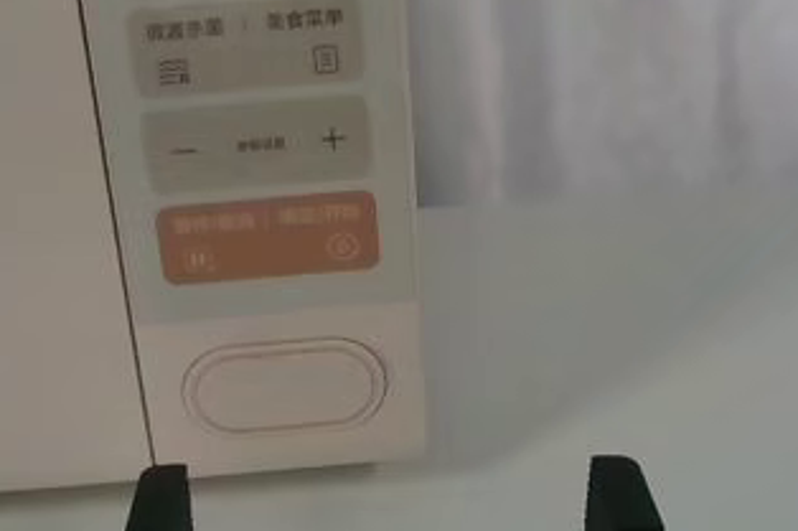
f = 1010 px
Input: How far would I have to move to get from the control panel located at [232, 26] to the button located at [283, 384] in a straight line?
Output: 4.0 inches
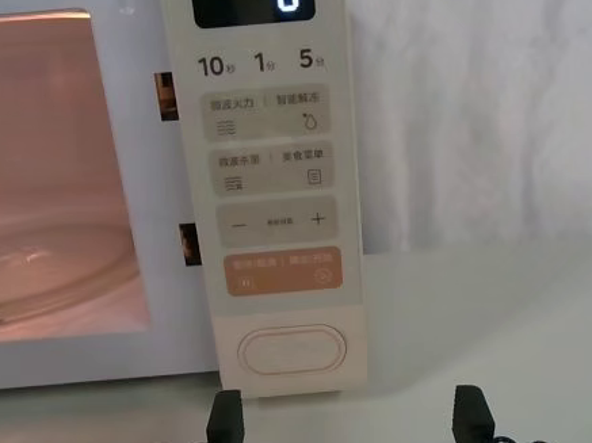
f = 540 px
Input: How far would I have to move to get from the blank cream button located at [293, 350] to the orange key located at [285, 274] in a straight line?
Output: 1.7 inches
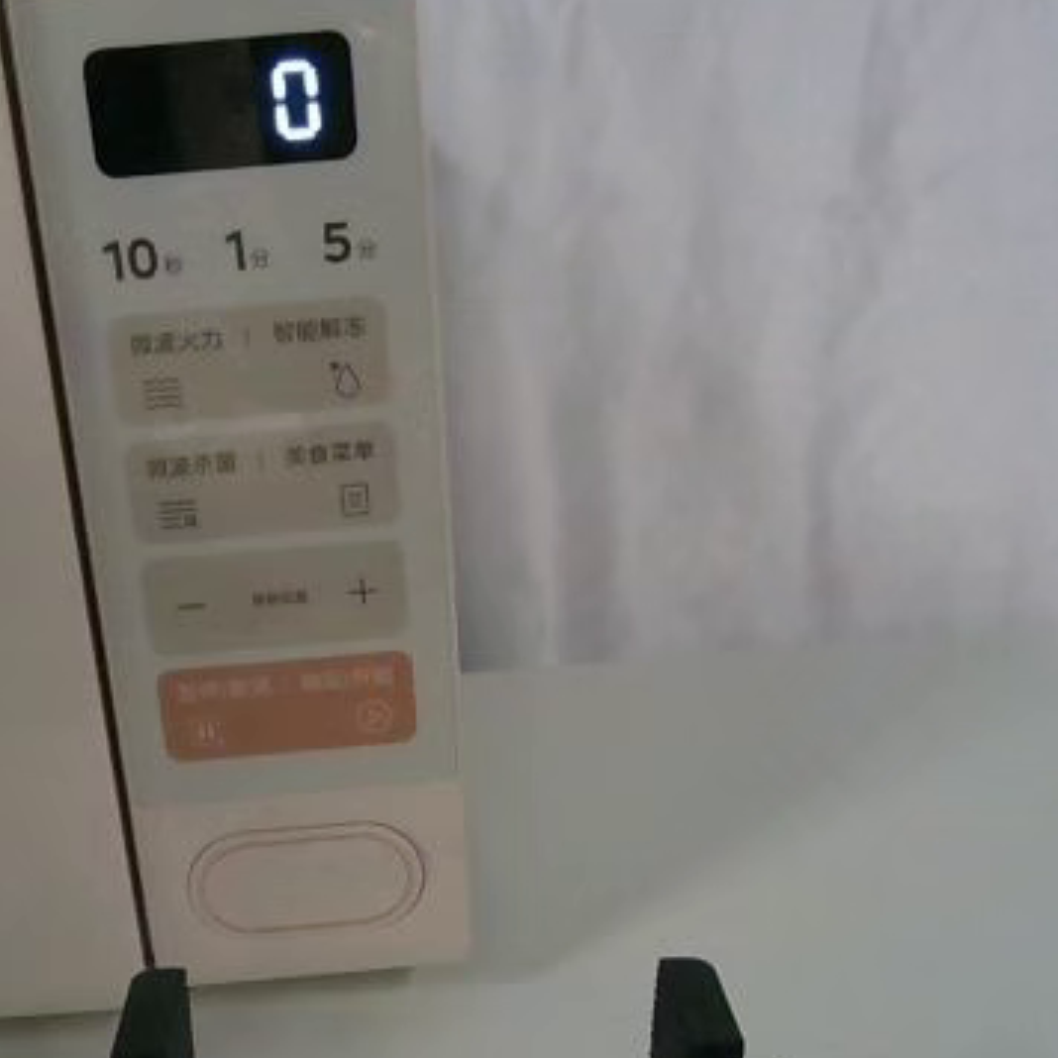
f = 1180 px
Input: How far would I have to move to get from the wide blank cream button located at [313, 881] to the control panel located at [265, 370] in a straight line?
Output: 4.8 inches
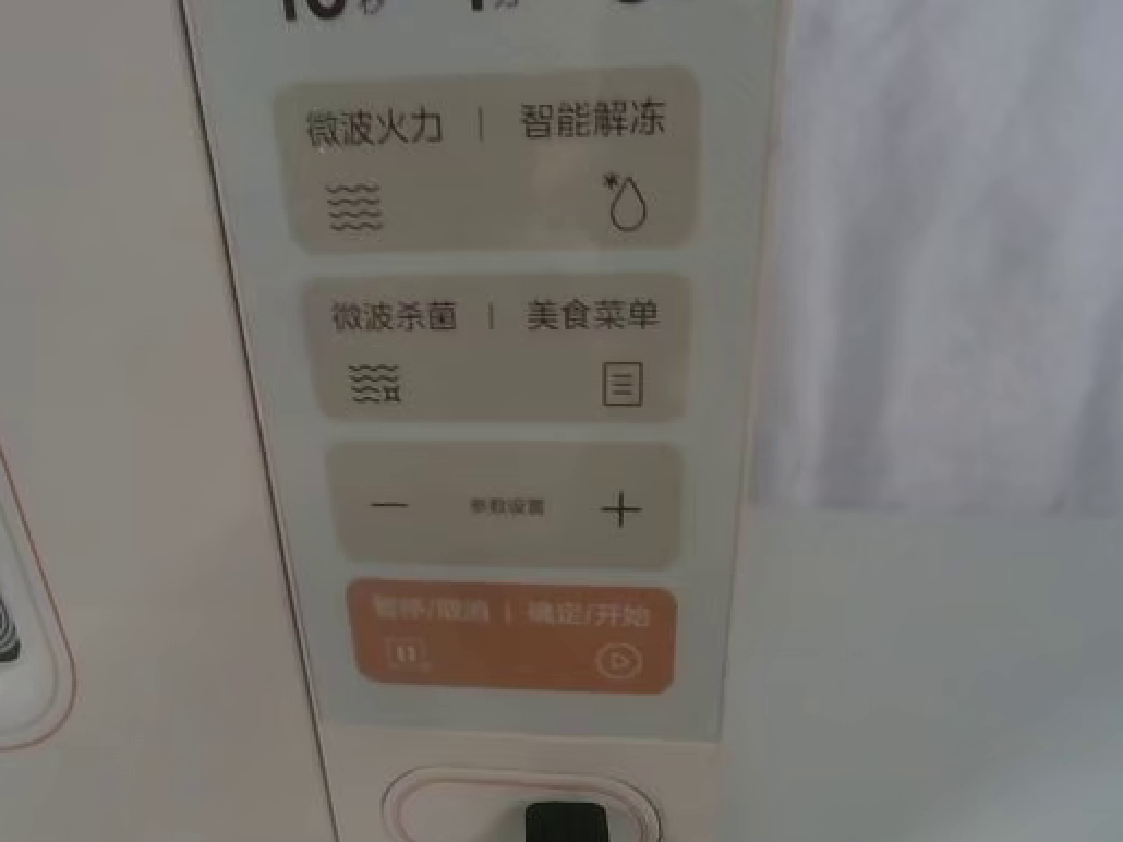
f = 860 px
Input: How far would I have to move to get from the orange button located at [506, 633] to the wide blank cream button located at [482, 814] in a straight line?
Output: 1.8 inches
